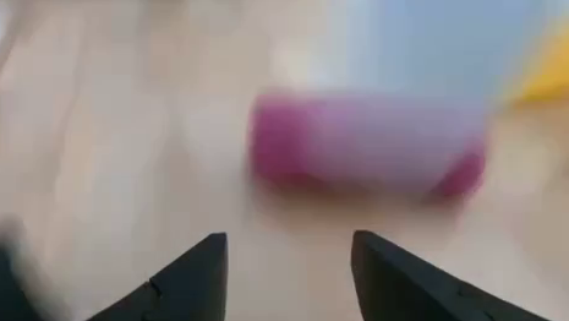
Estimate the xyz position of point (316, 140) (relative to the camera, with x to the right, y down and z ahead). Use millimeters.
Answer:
(14, -9, 178)

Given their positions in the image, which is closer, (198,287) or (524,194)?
(198,287)

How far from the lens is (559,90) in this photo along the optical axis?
0.305 meters

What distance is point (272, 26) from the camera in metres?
0.359

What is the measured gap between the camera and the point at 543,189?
217mm

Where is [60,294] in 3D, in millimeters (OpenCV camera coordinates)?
(-80, 48, 133)

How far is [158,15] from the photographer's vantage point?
35.4 centimetres

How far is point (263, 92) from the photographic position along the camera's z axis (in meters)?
0.264

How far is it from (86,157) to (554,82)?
31.4 centimetres

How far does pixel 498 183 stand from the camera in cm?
21.7

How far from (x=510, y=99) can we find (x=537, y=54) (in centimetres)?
3.5

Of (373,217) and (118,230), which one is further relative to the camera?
(373,217)

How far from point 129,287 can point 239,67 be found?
188 mm

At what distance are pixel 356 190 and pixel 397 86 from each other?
0.123 meters

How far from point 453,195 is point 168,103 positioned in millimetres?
166

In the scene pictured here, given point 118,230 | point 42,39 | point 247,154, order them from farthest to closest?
point 42,39
point 247,154
point 118,230

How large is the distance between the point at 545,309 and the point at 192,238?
0.140 m

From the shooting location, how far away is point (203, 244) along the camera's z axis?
0.094 meters

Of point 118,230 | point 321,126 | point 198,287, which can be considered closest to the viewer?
point 198,287

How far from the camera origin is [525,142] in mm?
249

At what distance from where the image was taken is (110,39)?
0.302 metres

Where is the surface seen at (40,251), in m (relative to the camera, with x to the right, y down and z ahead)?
(-0.095, 0.035, 0.145)

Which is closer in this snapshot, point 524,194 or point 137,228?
point 137,228
